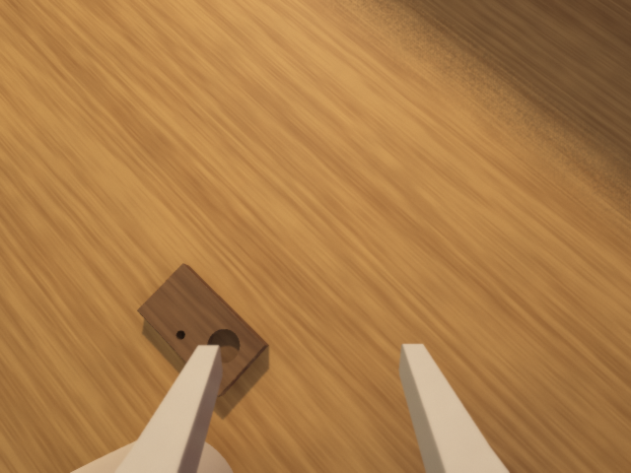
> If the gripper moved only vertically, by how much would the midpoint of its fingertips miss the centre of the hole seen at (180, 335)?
Approx. 3.2 inches.
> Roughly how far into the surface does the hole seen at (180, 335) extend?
Approx. 0.3 inches.
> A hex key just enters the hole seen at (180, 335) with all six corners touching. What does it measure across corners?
Approx. 0.2 inches.
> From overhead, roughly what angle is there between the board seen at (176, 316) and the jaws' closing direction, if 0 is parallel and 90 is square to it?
Approx. 43°.
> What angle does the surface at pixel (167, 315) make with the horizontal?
Approx. 0°.
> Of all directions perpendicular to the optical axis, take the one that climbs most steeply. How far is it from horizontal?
Approx. 14°.
